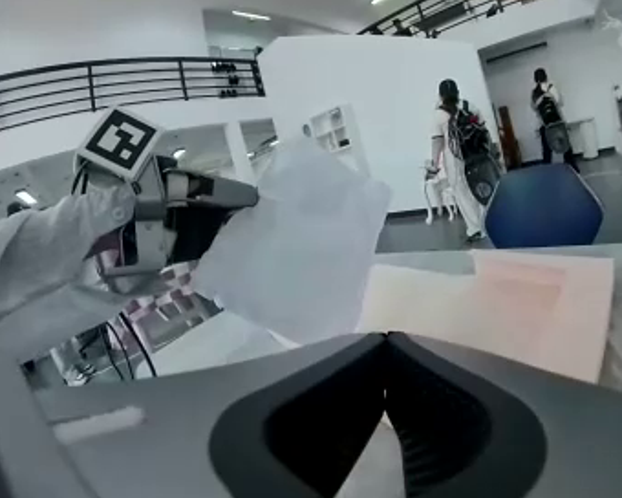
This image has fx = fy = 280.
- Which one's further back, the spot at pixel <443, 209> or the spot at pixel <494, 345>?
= spot at pixel <443, 209>
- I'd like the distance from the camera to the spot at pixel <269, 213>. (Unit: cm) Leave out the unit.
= 33.5
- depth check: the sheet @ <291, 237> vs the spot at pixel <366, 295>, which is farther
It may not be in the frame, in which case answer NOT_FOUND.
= spot at pixel <366, 295>
